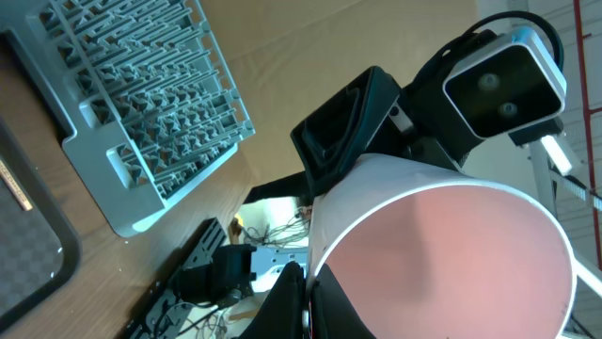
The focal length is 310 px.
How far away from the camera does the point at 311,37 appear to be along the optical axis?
0.863 meters

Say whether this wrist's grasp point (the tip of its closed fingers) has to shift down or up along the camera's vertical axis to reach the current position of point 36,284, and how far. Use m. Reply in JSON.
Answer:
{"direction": "down", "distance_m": 0.099}

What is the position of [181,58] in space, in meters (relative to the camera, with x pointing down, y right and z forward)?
(-0.232, -0.255, 0.635)

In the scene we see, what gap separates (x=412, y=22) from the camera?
82.0cm

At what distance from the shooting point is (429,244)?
12.5 cm

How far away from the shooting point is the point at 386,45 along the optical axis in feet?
2.787

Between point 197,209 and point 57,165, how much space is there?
0.998 ft

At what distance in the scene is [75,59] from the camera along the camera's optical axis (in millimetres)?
393

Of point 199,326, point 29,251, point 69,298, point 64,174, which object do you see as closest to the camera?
point 29,251

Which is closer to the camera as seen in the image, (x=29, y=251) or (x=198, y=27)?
(x=29, y=251)

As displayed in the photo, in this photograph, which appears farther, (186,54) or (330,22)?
(330,22)

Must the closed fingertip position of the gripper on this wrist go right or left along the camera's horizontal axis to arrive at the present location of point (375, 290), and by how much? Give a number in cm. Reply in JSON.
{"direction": "right", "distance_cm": 3.1}

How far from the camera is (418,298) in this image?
0.403 feet

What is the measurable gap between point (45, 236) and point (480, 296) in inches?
18.31

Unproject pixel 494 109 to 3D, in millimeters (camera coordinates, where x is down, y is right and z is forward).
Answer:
(-33, 105, 166)

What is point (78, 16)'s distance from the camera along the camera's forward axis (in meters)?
0.429

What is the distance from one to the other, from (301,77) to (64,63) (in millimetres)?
617

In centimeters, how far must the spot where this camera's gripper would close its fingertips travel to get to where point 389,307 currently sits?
5.0

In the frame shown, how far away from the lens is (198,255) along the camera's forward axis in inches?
23.94

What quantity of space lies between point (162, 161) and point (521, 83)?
56.2 cm

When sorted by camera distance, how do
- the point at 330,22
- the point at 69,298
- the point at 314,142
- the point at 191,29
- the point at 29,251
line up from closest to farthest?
1. the point at 314,142
2. the point at 29,251
3. the point at 69,298
4. the point at 191,29
5. the point at 330,22

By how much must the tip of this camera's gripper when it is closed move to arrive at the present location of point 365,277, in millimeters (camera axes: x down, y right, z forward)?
(11, 27, 33)

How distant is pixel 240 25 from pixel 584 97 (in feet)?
9.966

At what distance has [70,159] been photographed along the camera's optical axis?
43.2 cm

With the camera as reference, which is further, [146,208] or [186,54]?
[186,54]

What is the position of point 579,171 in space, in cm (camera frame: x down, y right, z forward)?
(1.8, 256.4, 280.0)

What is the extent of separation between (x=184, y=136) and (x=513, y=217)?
0.646 m
